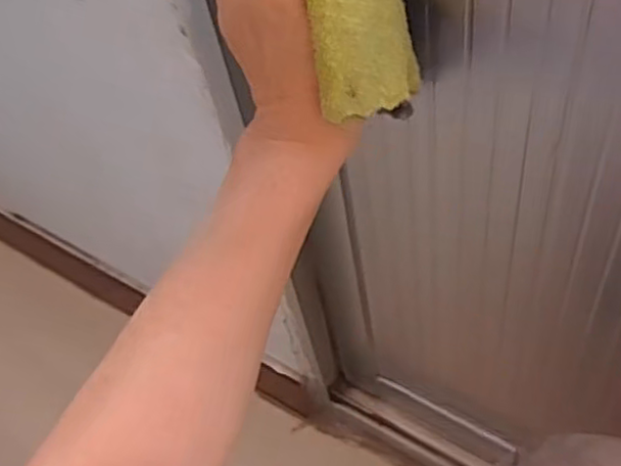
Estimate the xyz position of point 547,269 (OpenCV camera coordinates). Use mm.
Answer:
(277, 43, 802)

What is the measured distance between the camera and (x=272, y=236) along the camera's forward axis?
343 millimetres

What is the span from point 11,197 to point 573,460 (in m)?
0.938

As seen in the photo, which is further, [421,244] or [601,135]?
[421,244]

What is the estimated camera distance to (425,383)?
0.909m

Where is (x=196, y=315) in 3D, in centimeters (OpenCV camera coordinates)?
(-5.0, 3.6, 33.5)

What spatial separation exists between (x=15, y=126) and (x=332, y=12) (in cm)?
71.8

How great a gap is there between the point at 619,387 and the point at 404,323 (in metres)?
0.267

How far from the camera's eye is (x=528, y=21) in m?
0.351

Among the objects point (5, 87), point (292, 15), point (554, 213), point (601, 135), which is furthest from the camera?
point (5, 87)

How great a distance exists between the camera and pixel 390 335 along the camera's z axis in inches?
36.01

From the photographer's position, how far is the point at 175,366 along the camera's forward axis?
325 mm

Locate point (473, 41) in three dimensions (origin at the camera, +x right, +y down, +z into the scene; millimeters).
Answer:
(93, -110, 386)

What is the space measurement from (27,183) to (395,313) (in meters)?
0.556

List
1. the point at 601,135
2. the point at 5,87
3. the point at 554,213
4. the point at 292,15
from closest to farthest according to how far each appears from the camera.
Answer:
the point at 292,15 < the point at 601,135 < the point at 554,213 < the point at 5,87

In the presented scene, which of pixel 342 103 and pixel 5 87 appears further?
pixel 5 87

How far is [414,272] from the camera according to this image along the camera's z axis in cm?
89.5

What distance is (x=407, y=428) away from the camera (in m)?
0.947

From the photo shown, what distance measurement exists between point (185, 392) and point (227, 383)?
23 millimetres

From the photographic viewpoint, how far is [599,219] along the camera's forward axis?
683 mm

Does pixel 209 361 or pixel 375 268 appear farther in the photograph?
pixel 375 268

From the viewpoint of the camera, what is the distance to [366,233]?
34.72 inches

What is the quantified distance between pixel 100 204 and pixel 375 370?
0.404 metres
